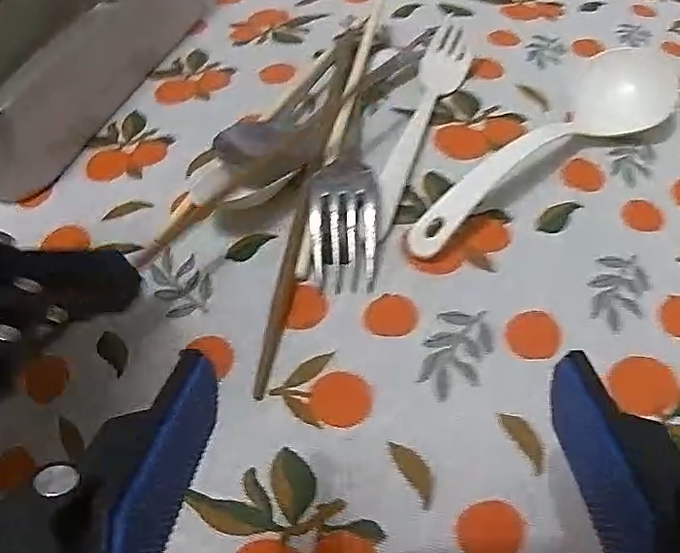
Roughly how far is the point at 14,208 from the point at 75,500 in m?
0.248

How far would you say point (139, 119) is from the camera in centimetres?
31.0

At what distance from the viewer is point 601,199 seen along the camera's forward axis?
244 millimetres

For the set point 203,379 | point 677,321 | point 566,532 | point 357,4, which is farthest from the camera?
point 357,4

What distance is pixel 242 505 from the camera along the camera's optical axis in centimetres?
18.1

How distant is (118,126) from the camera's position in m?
0.309

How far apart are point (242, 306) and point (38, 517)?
15.8cm

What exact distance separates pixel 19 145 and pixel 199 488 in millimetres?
185

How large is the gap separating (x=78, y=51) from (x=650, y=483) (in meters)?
0.304

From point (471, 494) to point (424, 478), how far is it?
1.6 cm

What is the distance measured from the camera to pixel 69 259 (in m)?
0.190

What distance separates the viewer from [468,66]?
12.01 inches

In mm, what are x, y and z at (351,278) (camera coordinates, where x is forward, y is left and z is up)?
(232, -4, -1)

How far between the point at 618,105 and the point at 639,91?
0.015 m

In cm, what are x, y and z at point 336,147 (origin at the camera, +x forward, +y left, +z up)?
(26.6, 0.2, 5.8)

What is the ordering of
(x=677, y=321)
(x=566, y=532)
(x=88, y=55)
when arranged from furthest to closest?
(x=88, y=55), (x=677, y=321), (x=566, y=532)

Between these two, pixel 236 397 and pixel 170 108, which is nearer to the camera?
pixel 236 397

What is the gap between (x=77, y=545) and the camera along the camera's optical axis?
0.073 meters

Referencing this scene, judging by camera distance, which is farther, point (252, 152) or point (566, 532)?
point (252, 152)

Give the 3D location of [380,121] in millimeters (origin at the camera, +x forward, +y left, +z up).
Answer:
(290, -20, 76)

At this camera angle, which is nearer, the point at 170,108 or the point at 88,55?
the point at 88,55

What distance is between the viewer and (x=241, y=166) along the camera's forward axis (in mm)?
252

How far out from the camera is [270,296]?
23.1 cm
